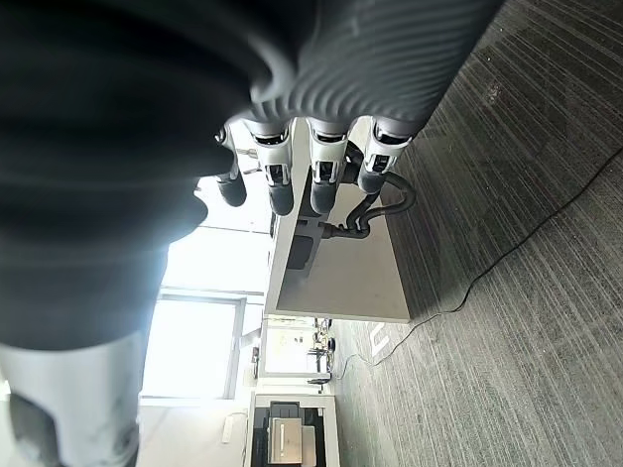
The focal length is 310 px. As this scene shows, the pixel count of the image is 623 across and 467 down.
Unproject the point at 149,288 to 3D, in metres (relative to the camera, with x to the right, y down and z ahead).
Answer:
(-0.038, 0.013, 0.070)

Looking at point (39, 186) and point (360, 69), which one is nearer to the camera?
point (39, 186)

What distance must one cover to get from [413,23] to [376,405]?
6.432 ft

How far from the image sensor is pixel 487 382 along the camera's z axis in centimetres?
102.3

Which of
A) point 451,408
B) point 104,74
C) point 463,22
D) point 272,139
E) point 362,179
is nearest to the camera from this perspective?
point 104,74

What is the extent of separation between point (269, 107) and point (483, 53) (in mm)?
1521

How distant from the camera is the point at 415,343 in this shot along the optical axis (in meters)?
1.451

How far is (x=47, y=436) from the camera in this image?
0.185ft

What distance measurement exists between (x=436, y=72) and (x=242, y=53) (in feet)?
0.160

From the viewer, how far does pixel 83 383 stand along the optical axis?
0.060 m

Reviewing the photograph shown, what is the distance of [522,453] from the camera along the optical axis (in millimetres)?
870

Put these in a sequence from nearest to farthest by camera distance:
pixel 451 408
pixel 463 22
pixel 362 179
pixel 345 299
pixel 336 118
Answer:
pixel 463 22, pixel 336 118, pixel 362 179, pixel 451 408, pixel 345 299

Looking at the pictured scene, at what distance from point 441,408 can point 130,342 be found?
1.427 meters

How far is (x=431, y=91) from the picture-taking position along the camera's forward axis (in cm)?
8.8

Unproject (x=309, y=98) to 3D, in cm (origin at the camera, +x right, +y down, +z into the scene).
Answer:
(-0.1, -3.4, 8.1)

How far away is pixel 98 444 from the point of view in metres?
0.061

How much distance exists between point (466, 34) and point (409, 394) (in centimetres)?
163.1

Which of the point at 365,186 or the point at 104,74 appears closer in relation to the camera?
the point at 104,74

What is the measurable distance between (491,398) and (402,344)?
56.3cm

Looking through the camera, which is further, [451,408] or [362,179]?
[451,408]

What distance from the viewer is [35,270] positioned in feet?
0.169

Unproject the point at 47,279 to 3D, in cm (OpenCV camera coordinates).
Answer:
(-4.7, 0.8, 5.3)

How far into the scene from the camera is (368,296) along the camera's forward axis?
1562 mm
